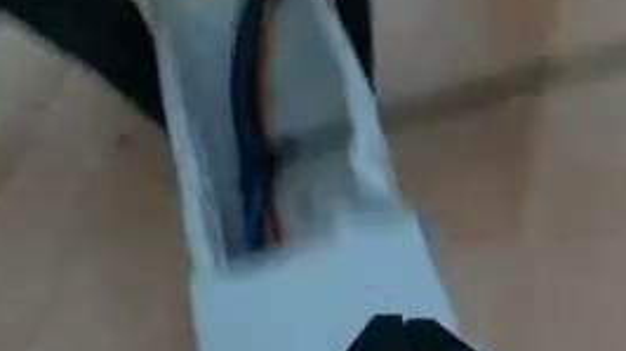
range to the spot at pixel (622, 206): 20.8 cm.
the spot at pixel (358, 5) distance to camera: 22.3 cm.
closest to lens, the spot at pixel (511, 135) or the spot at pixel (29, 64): The spot at pixel (511, 135).
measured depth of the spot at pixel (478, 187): 22.3 cm.
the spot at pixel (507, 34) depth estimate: 25.7 cm.
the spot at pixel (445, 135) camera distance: 23.7 cm.
